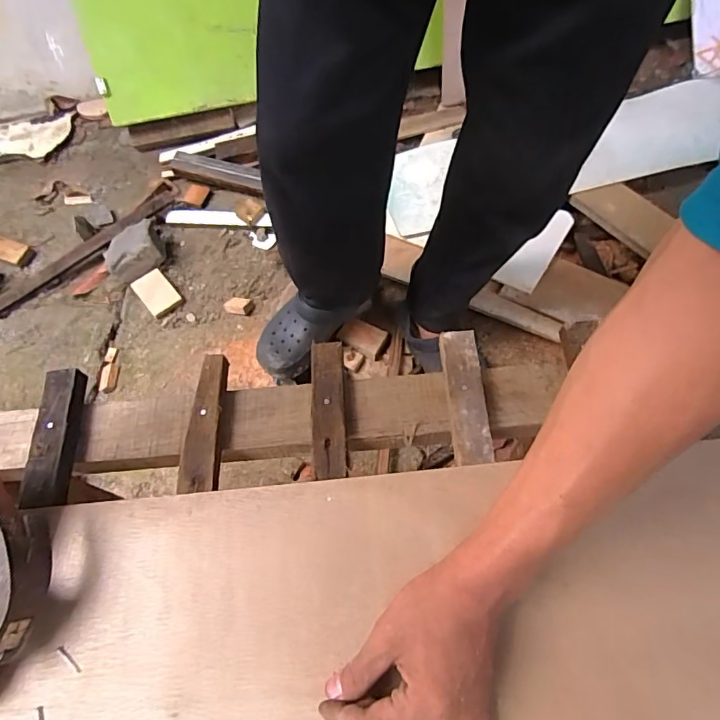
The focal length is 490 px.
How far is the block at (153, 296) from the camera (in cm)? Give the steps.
Opposite edges: (143, 275), (170, 311)
Real size ≈ 11.0 cm
Size in the image = √((170 − 143)² + (311 − 275)²) = 45 px
Depth = focal length × real size / size in the image = 490 × 11.0 / 45 = 119.8 cm
